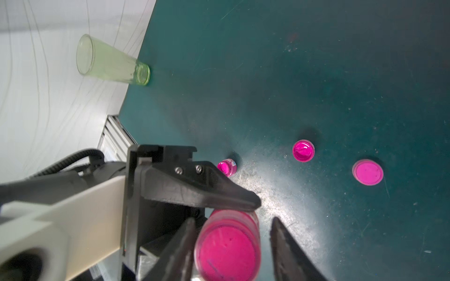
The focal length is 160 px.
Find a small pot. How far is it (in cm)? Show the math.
Position in the image: (226, 166)
Edges: (222, 160), (235, 173)
Apparent span = sqrt((235 - 222)**2 + (173 - 160)**2) = 18 px
Actual span ~ 3.6 cm
Depth = focal length * actual span / apparent span = 160 * 3.6 / 18 = 32.0 cm
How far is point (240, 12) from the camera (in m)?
0.331
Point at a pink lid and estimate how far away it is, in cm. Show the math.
Position in the image: (229, 248)
Edges: (195, 245), (260, 245)
Apparent span = 260 - 195 = 65 px
Actual span ~ 3.2 cm
Depth = focal length * actual span / apparent span = 160 * 3.2 / 65 = 7.9 cm
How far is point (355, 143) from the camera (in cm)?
24.1
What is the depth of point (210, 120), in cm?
36.9
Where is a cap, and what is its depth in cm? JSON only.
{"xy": [367, 172], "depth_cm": 22.6}
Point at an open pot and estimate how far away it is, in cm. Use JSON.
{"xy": [302, 150], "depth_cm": 25.6}
